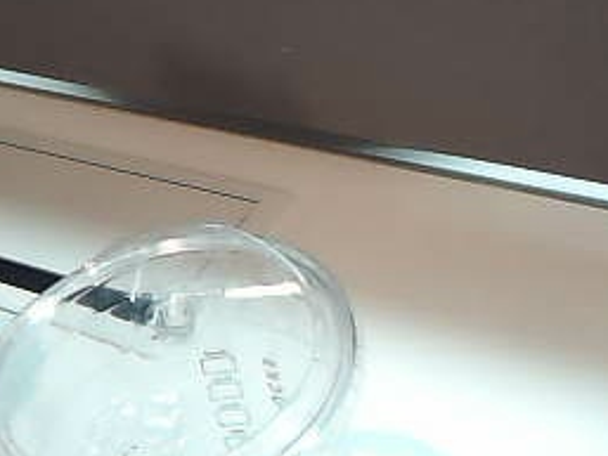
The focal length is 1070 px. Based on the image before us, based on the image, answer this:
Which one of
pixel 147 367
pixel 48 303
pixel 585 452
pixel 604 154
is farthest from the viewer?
pixel 604 154

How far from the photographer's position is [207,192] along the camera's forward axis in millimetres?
565

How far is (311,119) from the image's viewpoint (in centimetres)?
55.0

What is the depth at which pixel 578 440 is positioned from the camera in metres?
0.403

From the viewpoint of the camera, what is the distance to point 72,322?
0.282 m

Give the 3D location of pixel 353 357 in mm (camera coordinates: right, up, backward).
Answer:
(12, -31, -259)

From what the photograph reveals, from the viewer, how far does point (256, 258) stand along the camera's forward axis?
28.4 centimetres

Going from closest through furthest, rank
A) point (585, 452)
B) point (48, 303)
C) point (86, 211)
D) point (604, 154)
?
1. point (48, 303)
2. point (585, 452)
3. point (604, 154)
4. point (86, 211)

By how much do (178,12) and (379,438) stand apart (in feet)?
0.804

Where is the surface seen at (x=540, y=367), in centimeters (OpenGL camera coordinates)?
(9.6, -5.7, -43.4)

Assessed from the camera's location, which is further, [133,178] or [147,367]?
[133,178]

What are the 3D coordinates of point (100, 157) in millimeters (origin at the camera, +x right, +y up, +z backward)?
(-114, 40, -608)

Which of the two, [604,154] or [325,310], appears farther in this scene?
[604,154]

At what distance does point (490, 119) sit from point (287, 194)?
0.386 ft

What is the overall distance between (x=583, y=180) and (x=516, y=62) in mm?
69

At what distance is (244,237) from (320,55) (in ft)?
0.788

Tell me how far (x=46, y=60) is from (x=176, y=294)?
384mm

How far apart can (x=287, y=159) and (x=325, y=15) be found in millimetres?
103

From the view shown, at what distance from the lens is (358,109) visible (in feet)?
1.729

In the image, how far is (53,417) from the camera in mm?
261

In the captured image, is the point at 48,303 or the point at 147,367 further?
the point at 48,303

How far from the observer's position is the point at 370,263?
0.500 m

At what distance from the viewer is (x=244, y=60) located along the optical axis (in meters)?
0.543
